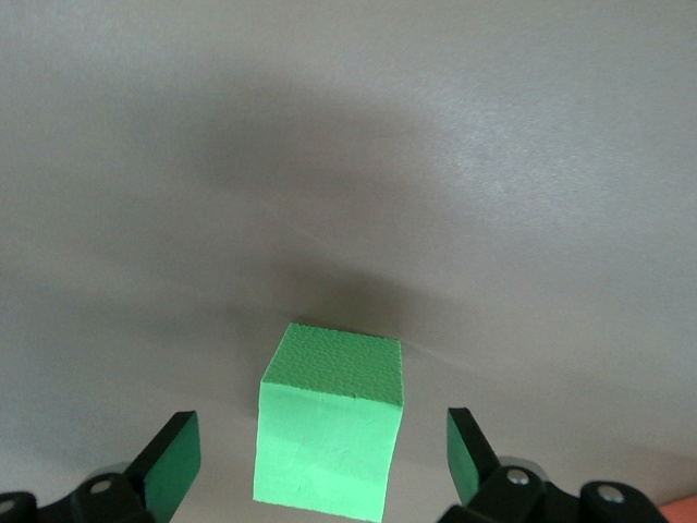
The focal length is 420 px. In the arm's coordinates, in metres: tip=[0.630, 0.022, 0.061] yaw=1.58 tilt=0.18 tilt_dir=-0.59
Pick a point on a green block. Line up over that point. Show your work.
Green block: pixel (327, 430)
Going straight down, the gripper lands at: (327, 399)
Offset right in the picture ~ 0.000 m
Offset up in the picture ~ -0.016 m
Picture right, in the arm's axes = (cos(yaw), sin(yaw)) = (cos(1.58), sin(1.58)) = (-0.009, 1.000)
Picture up, in the arm's axes = (-sin(yaw), cos(yaw)) = (-1.000, -0.009)
Move = offset right * picture right + offset up * picture up = 0.000 * (-0.009, 1.000) + (-0.016) * (-1.000, -0.009) = (0.016, 0.000) m
Target = tip + move = (0.630, 0.022) + (0.016, 0.000) = (0.646, 0.022) m
Distance to move = sqrt(0.016**2 + 0.000**2) = 0.016 m
Lined up before moving (within 0.02 m)? 0.016 < 0.02, so yes
